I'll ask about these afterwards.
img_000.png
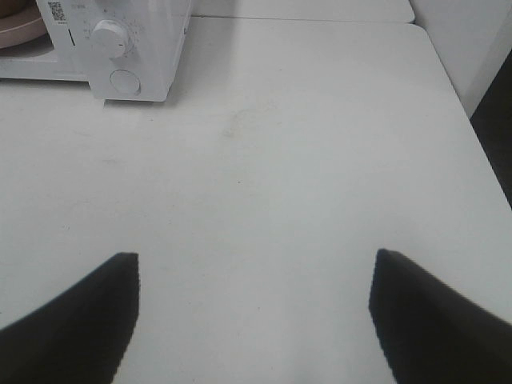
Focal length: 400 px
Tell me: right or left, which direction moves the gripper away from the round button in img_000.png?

Right.

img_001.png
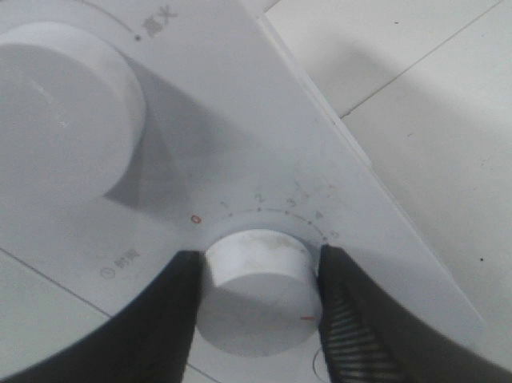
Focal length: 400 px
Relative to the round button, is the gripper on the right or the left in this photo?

Right.

